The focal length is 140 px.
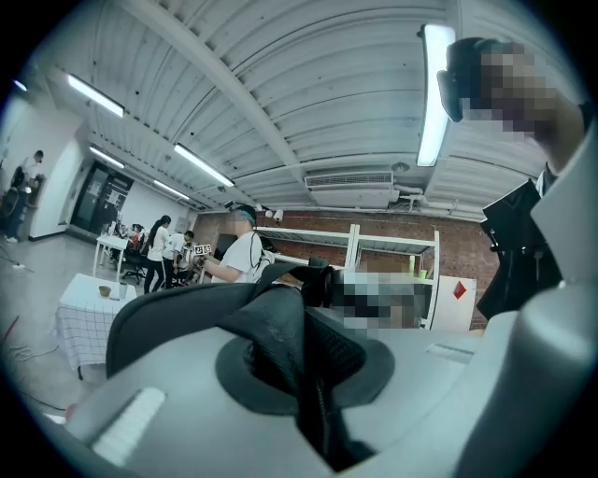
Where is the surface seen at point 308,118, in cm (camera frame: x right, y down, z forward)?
(11.1, -141.0, 134.0)

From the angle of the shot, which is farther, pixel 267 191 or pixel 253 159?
pixel 267 191

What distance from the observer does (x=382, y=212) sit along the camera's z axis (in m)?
2.17

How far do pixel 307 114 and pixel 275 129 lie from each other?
1.535ft

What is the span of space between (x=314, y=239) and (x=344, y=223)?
2.198ft

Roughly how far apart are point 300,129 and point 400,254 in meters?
2.31

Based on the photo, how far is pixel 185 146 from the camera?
200.3 cm

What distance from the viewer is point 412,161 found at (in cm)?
145.0

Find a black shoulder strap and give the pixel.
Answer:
[281, 322]

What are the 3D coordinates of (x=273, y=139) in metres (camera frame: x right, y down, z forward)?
(-0.329, -1.275, 1.567)

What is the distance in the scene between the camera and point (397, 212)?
81.15 inches

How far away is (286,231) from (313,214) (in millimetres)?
902

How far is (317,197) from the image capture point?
2.45 meters

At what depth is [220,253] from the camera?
3.41 metres

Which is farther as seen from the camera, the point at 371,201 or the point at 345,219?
the point at 345,219

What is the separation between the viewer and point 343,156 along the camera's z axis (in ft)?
5.88

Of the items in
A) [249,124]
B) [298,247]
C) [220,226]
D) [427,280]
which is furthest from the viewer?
[220,226]

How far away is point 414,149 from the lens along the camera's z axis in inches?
50.41
